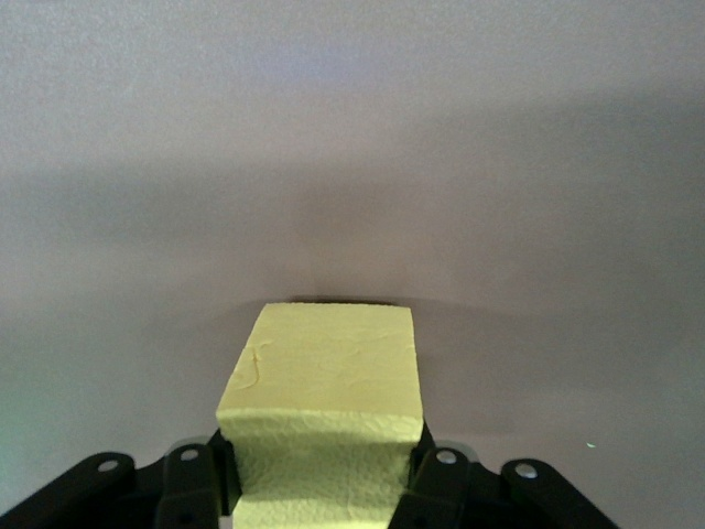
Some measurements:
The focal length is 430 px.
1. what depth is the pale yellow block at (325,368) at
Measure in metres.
Looks like 0.130 m.
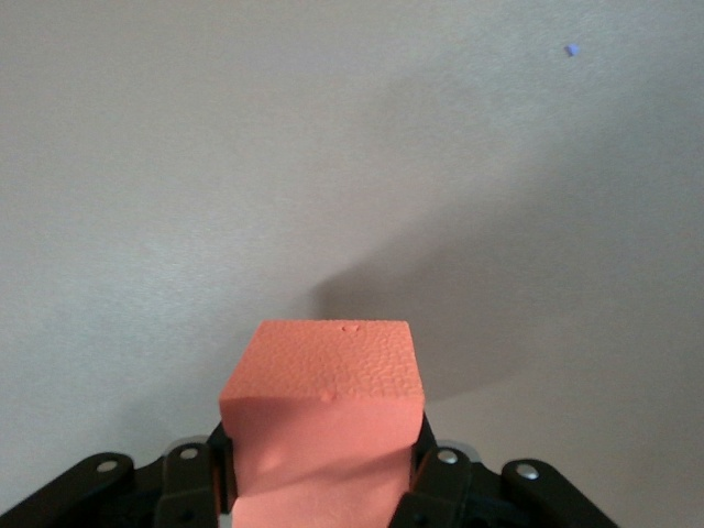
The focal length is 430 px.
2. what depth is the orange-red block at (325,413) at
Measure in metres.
Looks like 0.119 m.
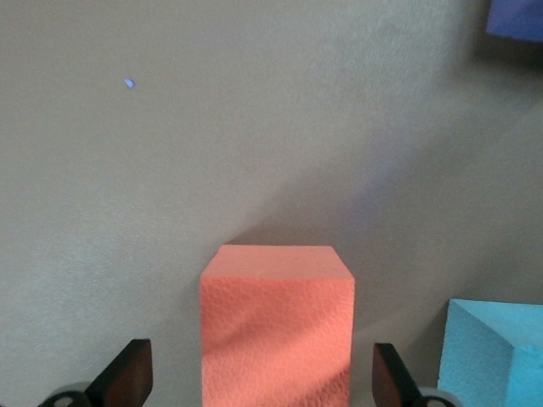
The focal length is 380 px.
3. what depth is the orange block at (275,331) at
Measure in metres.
Looks like 0.144 m.
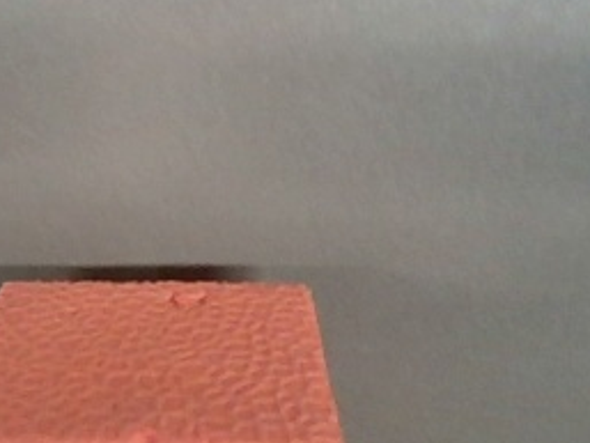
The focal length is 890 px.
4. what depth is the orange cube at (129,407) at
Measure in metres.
Looks like 0.125 m.
